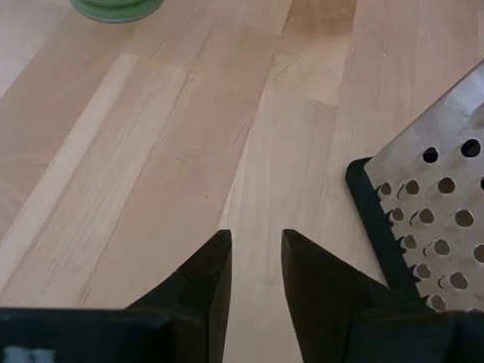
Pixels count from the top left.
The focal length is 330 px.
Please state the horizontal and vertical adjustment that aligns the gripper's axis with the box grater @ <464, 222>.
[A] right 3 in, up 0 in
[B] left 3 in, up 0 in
[A] right 3 in, up 0 in
